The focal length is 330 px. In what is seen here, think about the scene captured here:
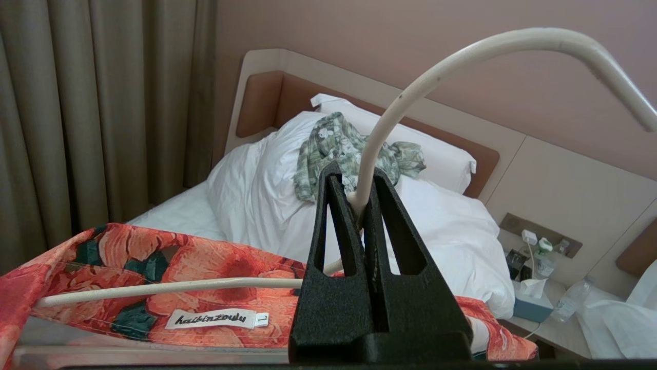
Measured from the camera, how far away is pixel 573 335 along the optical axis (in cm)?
133.3

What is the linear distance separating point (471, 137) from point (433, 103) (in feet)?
0.760

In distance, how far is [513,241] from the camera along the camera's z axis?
1.584m

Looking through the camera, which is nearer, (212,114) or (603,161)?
(603,161)

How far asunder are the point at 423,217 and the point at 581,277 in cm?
113.8

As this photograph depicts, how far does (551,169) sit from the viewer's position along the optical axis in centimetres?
146.6

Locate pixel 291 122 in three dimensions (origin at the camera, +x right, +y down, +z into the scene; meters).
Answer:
(-0.140, -0.232, 1.215)

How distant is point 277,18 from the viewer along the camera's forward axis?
5.454 feet

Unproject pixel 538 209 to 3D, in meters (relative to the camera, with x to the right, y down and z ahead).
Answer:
(0.976, 0.113, 1.524)

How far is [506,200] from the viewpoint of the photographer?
5.073 feet

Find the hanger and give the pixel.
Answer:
(153, 287)

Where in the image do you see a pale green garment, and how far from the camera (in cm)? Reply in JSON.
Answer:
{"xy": [349, 149], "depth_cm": 102.3}

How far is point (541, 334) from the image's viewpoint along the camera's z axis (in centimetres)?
130.1

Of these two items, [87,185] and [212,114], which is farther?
[212,114]

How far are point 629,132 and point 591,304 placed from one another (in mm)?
725

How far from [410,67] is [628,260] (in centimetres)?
132.4

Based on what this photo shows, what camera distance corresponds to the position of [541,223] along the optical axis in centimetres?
153.6

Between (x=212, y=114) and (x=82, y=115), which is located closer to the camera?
(x=82, y=115)

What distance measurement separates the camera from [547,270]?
1.489m
